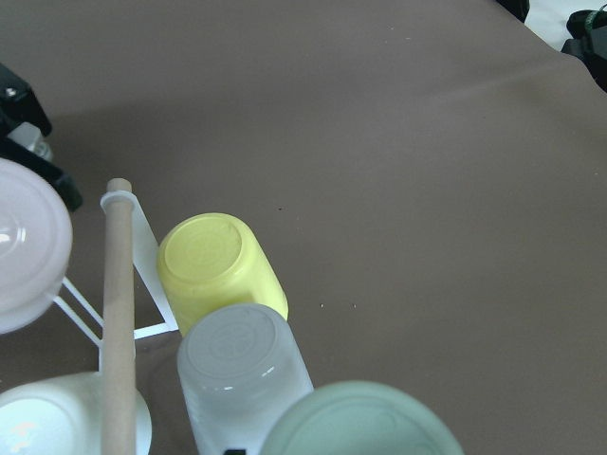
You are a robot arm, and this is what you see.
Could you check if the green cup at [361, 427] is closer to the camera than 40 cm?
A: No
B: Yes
B: Yes
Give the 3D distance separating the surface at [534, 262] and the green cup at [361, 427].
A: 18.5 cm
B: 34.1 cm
B: 34.1 cm
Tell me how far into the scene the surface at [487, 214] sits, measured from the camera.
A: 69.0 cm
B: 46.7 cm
B: 46.7 cm
